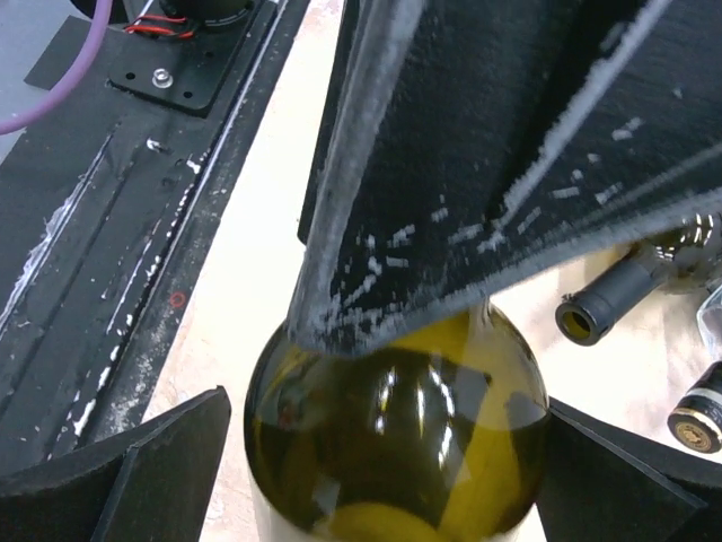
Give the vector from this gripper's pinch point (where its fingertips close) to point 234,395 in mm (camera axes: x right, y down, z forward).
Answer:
(-76, 35, 140)

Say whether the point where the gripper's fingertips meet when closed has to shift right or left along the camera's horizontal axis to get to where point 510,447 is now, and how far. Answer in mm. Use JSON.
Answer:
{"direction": "right", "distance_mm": 26}

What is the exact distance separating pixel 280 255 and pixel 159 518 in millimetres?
234

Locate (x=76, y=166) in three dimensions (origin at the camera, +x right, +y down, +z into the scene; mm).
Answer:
(-181, -66, 316)

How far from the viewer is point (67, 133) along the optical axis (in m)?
0.323

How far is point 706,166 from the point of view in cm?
5.9

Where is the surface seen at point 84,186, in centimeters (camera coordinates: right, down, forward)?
(-17.4, -5.3, 31.2)

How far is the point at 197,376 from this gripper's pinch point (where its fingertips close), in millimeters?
173

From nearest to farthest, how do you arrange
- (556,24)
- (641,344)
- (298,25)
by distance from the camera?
(556,24) < (641,344) < (298,25)

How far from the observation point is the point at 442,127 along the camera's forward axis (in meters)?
0.057

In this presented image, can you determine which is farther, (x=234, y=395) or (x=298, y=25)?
(x=298, y=25)

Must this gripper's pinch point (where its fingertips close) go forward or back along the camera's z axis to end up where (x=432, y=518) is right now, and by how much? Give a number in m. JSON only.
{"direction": "back", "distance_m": 0.058}

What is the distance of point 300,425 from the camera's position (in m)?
0.094

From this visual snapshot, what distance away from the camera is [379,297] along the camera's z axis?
72mm

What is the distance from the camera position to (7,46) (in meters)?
0.339

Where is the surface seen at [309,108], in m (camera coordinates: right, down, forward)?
(-0.039, -0.122, 0.373)

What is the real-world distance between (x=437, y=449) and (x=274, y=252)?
0.251 m

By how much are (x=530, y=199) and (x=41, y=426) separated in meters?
0.290

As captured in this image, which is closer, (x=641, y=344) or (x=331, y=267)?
(x=331, y=267)

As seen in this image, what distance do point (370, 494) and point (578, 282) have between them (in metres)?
0.311

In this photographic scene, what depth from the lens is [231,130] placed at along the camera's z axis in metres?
0.354

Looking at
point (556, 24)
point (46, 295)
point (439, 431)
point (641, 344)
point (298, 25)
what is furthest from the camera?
point (298, 25)

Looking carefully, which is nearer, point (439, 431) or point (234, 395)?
point (439, 431)

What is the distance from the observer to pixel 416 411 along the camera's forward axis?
0.284 ft

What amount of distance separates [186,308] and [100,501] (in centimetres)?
23.3

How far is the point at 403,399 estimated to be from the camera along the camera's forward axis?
3.41 inches

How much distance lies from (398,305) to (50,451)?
0.264 metres
